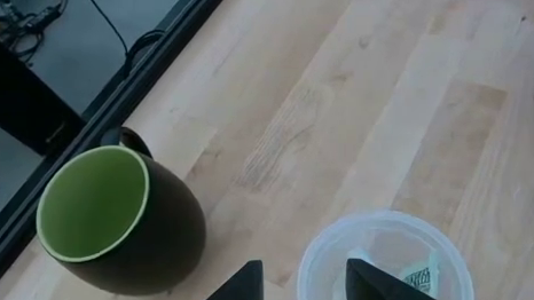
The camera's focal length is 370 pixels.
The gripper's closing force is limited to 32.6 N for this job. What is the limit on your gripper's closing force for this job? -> My gripper's closing force is limited to 32.6 N.
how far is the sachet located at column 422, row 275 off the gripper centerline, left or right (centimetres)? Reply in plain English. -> The left/right gap between the gripper fingers and the sachet located at column 422, row 275 measures 9.3 cm to the right.
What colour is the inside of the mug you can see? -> The inside of the mug is green.
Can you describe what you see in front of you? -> I see a wooden tabletop with a dark mug on the left and a translucent round plastic container at the bottom right, with something in it. The tips of my dark gripper fingers show at the bottom edge. Beyond the table's black edge at the upper left there are some dark cables and a grey surface.
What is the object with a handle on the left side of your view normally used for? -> Holding drinks
